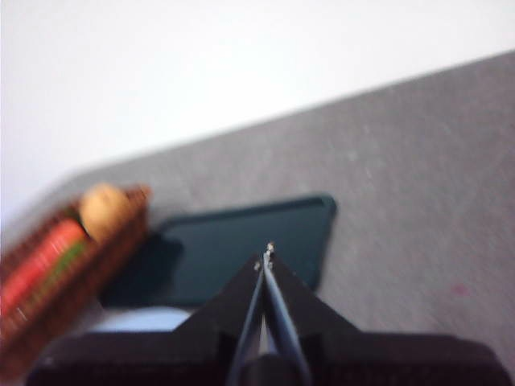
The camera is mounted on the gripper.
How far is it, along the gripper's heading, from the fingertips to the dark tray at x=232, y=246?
approx. 255 mm
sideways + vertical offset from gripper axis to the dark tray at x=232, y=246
35 mm left / 140 mm down
